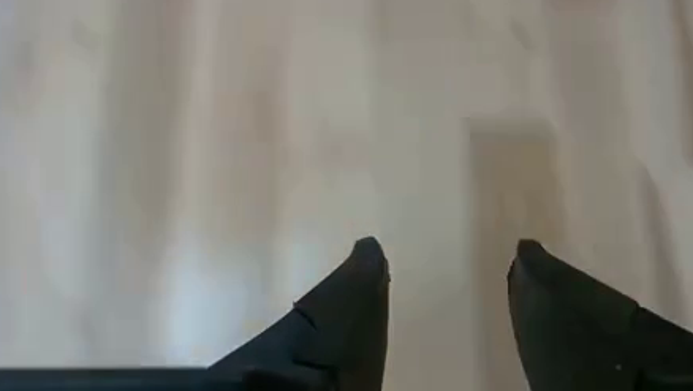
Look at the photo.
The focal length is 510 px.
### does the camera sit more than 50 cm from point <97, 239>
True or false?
False.

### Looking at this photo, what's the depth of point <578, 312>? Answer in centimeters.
7.0

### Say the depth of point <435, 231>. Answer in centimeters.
23.4

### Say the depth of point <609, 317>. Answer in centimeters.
6.8

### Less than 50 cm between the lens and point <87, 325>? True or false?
True.

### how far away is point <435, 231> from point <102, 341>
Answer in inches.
5.8

